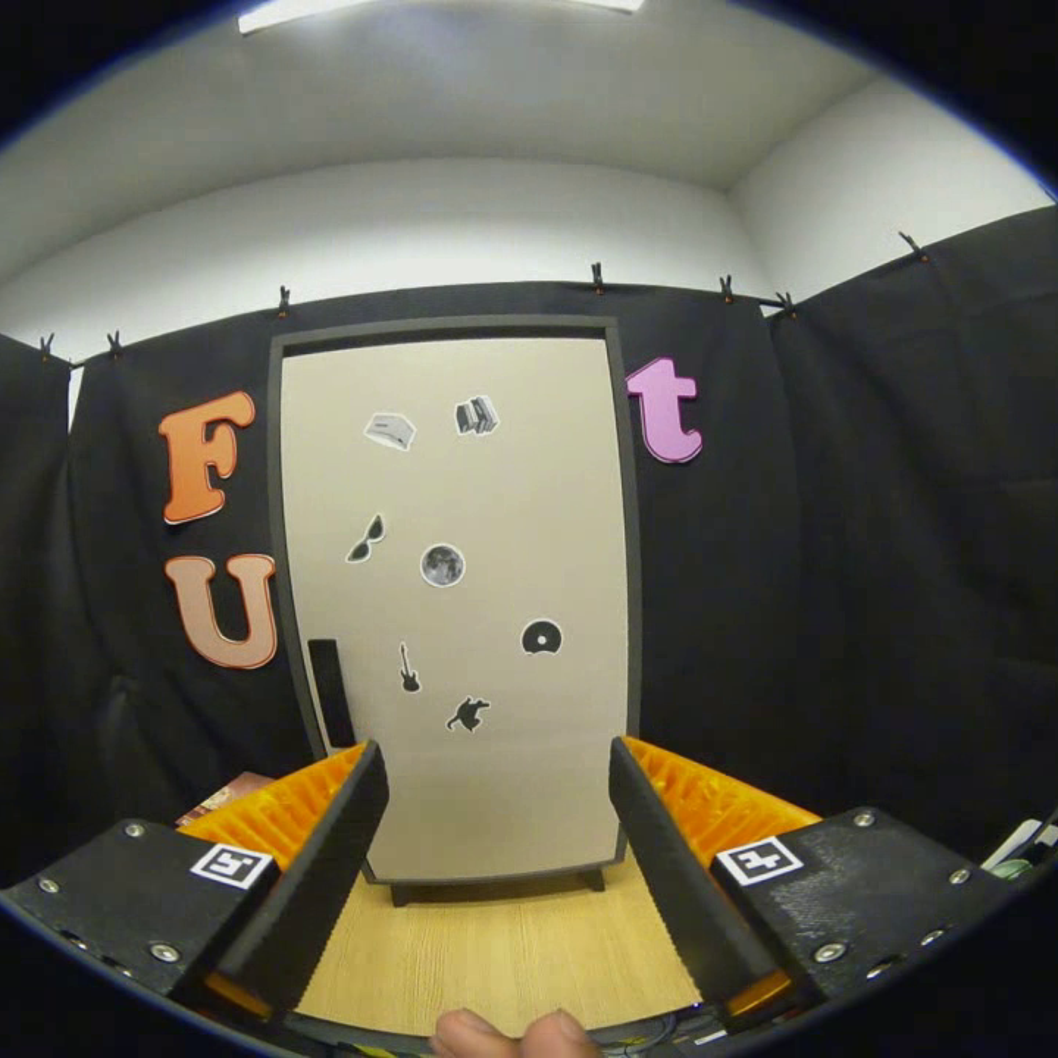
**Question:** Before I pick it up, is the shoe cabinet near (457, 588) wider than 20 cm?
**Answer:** Yes

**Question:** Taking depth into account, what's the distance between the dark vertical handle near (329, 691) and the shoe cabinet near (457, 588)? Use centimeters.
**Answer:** 21.0 cm

